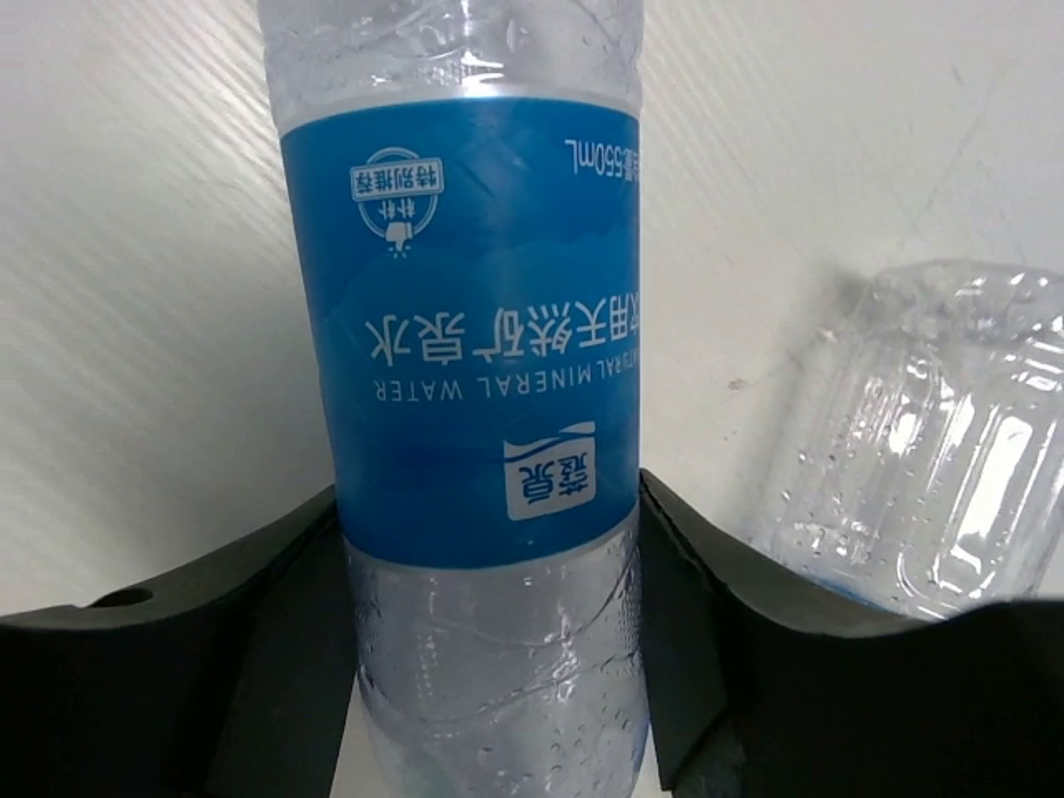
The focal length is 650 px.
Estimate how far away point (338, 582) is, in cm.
10.8
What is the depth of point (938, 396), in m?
0.213
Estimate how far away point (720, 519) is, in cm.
19.7
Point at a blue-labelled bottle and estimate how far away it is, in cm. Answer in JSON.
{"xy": [459, 133], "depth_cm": 8.2}
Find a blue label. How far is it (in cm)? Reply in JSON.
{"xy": [467, 228], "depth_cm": 8.5}
